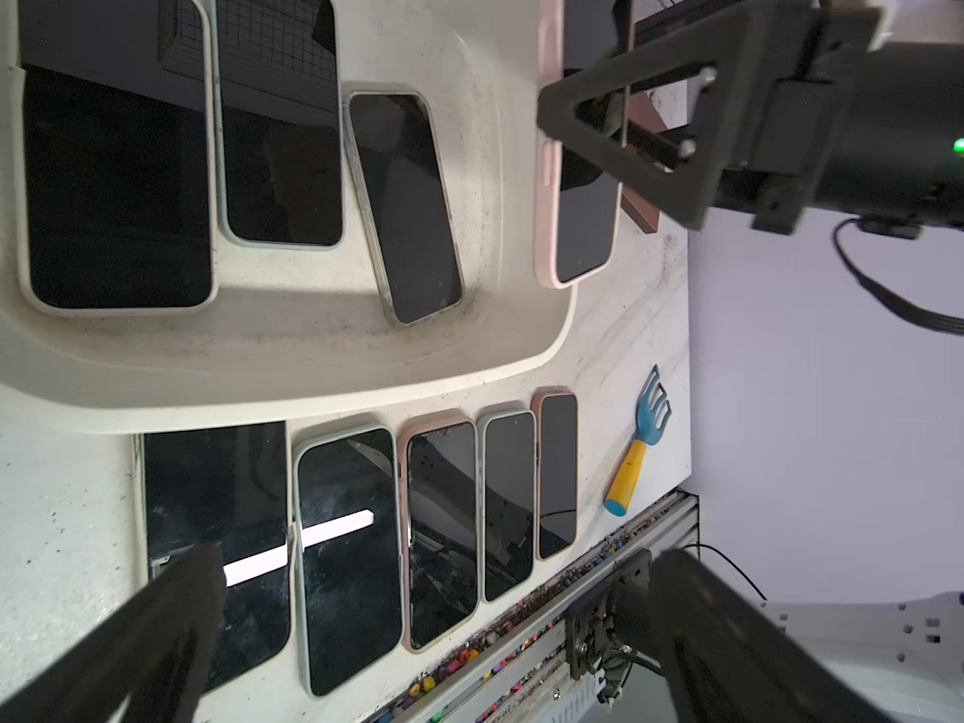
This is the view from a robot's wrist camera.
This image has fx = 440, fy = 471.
Operator: Guess how far the pink-cased phone at column 580, row 221 is from the lens. Report lengths in inches.
Robot: about 8.8 in
Operator: Lateral offset direction of the box at column 300, row 356 relative to the TCP: left or right?
Robot: left
Operator: As viewed from the wrist camera, by how much is the pink-cased phone at column 580, row 221 above or below the gripper's line? Report lengths in inches.
Robot: up: 1.1 in
